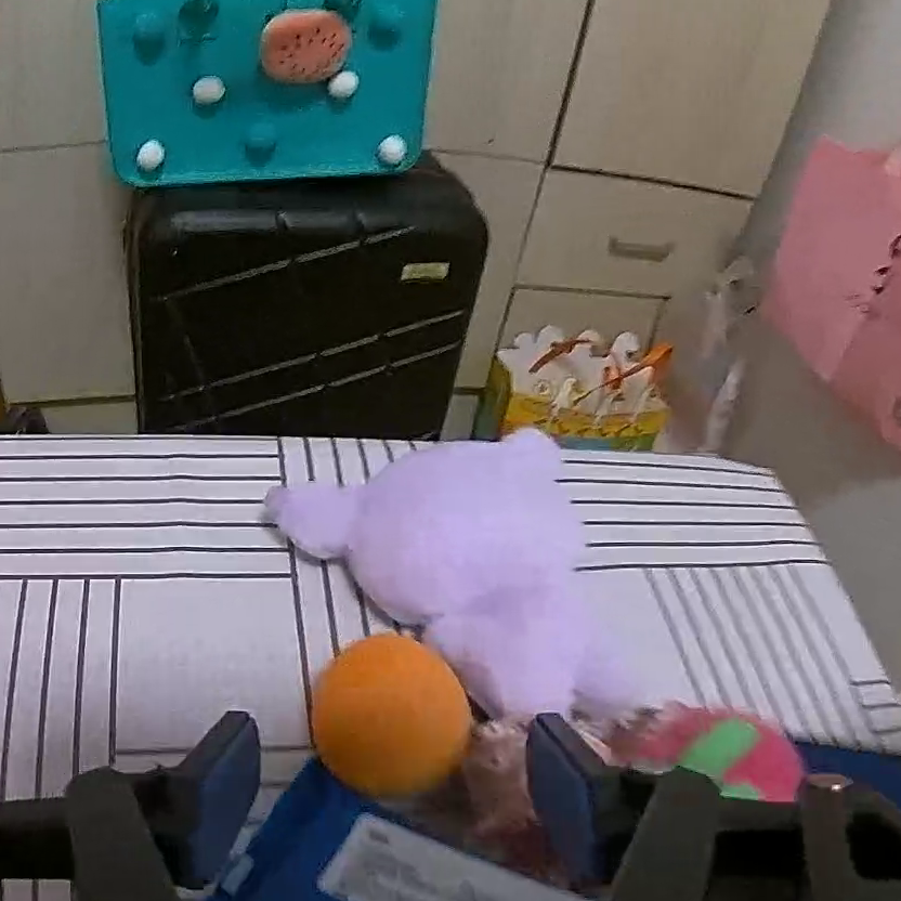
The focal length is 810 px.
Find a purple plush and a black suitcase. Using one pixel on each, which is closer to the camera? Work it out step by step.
Purple plush: pixel (465, 567), depth ≈ 22.8 cm
Black suitcase: pixel (308, 297), depth ≈ 74.6 cm
Depths: 22.8 < 74.6
Answer: purple plush
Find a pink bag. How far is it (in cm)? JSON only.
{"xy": [898, 297], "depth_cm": 69.1}
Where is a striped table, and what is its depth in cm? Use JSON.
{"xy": [31, 567], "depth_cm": 23.7}
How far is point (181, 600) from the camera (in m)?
0.240
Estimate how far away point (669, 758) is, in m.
0.170
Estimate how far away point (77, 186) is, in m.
0.815
